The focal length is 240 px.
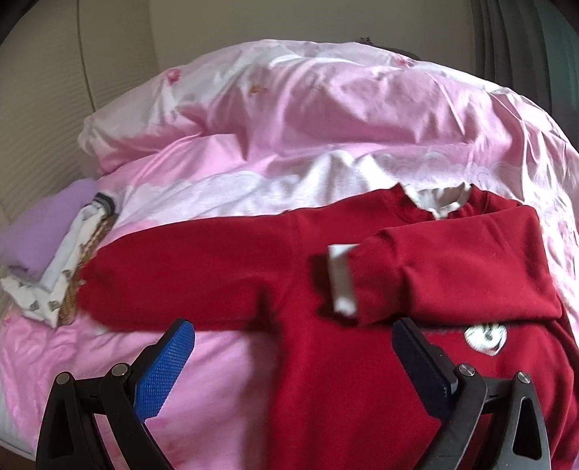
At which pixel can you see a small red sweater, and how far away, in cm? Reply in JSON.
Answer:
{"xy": [334, 377], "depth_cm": 13.7}

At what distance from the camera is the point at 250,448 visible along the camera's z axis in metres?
0.111

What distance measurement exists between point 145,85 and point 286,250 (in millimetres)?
627

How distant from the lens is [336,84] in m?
0.354

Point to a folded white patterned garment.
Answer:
(59,276)

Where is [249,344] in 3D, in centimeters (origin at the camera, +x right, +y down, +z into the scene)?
(-3.3, 8.9, 18.0)

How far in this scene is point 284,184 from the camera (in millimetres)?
324

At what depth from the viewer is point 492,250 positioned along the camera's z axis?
192 millimetres

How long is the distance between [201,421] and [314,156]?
1.140ft

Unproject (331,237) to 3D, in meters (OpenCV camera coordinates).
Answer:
(0.043, 0.003, 0.240)

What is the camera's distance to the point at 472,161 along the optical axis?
279 millimetres

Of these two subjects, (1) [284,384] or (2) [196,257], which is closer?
(1) [284,384]

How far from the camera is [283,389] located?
132 millimetres

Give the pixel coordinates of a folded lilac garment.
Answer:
(39, 237)

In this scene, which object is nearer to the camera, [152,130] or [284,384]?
[284,384]

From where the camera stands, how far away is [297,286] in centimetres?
19.3

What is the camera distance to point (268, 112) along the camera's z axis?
0.395 meters

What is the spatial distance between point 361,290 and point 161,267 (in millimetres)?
193

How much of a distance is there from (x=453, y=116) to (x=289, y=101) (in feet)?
0.945

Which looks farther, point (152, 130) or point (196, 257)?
point (152, 130)
